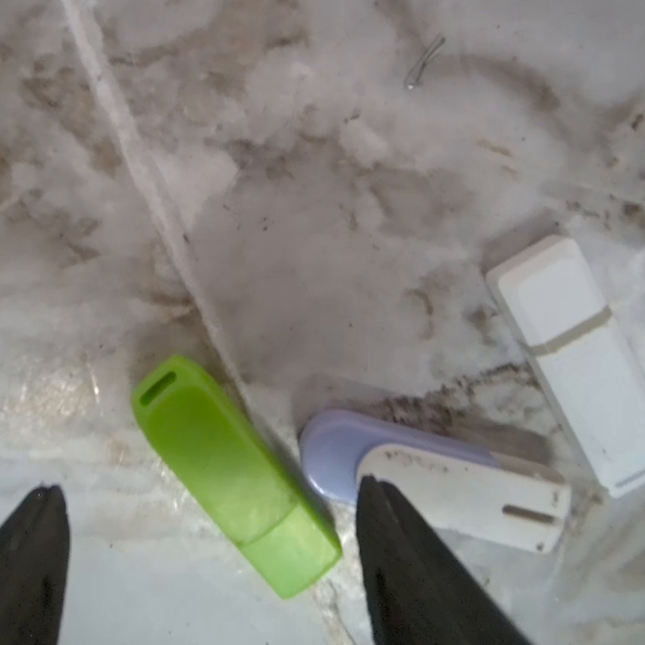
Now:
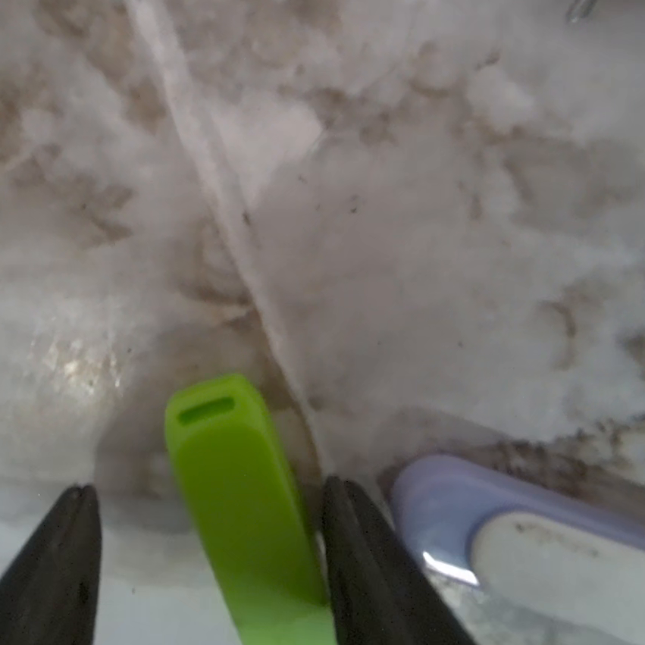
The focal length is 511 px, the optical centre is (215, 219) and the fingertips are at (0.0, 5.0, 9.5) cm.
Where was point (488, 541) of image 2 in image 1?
[370, 468]
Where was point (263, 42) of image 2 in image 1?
[191, 108]
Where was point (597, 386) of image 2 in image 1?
[452, 351]
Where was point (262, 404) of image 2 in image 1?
[204, 379]
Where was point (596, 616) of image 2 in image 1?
[449, 518]
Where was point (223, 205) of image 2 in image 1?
[168, 229]
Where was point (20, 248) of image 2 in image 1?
[11, 271]
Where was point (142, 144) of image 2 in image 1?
[104, 186]
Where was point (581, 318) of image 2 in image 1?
[436, 300]
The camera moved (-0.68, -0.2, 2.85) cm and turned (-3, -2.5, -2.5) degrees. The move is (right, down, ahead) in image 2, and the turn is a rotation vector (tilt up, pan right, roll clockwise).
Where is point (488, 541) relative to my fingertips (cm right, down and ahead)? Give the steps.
Match in image 1: (370, 468)
Lens distortion: small
With the camera's turn undone = (370, 468) rotated by (3, 2.5, 2.5) degrees = (380, 446)
Shift in x = 380 - 488 = -108 px
Pixels from centre = 380 - 215 = 165 px
Depth = (focal length · move right - pixels from centre · move ahead) / shift = (511 · (-0.68) - 165 · 2.85) / (-108) = (-347.48 - 470.25) / (-108) = -817.73 / (-108) = 7.6 cm
Right of the camera ≈ 4.1 cm
Down from the camera ≈ 4.5 cm
From the fingertips = (right, down, depth) - fingertips = (4.1, 4.5, 7.6) - (0.0, 5.0, 9.5) = (4.1, -0.5, -1.9) cm
Between the fingers? maybe
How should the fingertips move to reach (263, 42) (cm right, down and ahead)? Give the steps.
Match in image 1: (191, 108)
Lens distortion: small
With the camera's turn undone = (191, 108) rotated by (3, 2.5, 2.5) degrees = (219, 79)
Shift in x = 219 - 263 = -44 px
Pixels from centre = 219 - 215 = 4 px
Depth = (focal length · move right - pixels from centre · move ahead) / shift = (511 · (-0.68) - 4 · 2.85) / (-44) = (-347.48 - 11.4) / (-44) = -358.88 / (-44) = 8.2 cm
Right of the camera ≈ 0.8 cm
Down from the camera ≈ -2.6 cm
From the fingertips = (right, down, depth) - fingertips = (0.8, -2.6, 8.2) - (0.0, 5.0, 9.5) = (0.8, -7.6, -1.3) cm
Between the fingers? no
